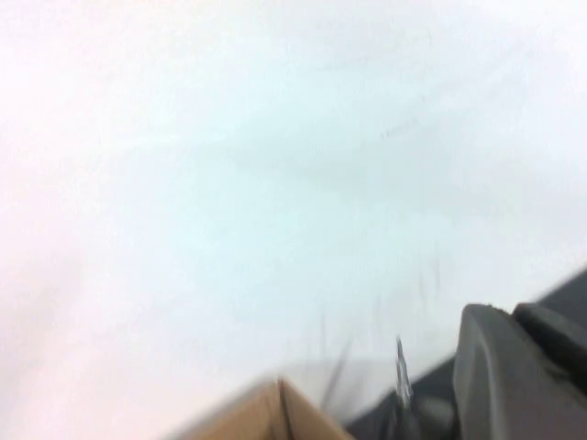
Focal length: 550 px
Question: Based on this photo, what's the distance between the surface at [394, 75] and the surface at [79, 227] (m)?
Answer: About 0.243 m

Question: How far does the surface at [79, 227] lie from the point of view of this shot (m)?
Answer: About 0.323 m

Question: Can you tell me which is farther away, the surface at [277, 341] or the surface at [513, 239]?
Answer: The surface at [513, 239]

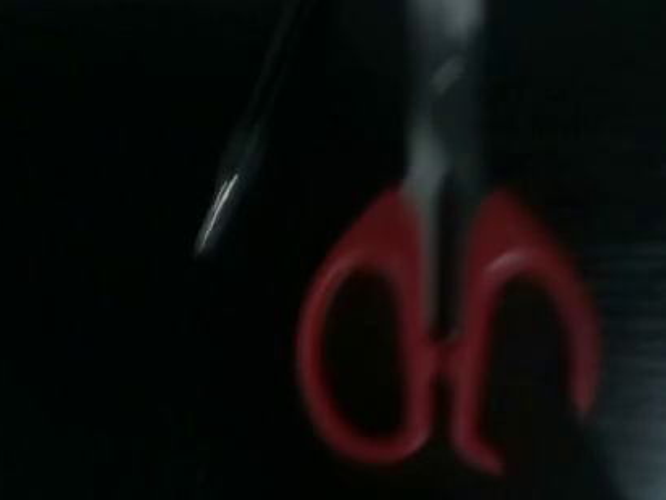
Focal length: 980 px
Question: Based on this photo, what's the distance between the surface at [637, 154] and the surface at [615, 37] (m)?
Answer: About 0.025 m

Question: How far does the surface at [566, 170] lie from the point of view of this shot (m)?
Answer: About 0.214 m

